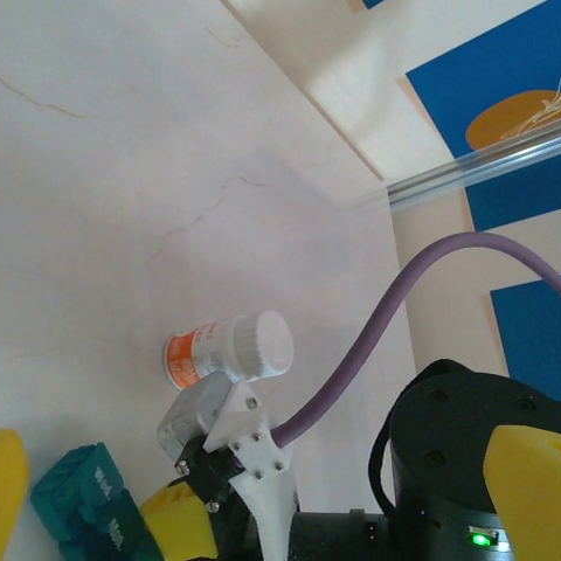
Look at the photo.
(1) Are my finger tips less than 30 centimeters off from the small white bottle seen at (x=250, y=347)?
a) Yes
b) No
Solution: a
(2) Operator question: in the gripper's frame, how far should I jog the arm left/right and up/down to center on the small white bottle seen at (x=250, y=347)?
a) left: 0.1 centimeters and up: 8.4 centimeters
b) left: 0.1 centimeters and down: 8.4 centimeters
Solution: b
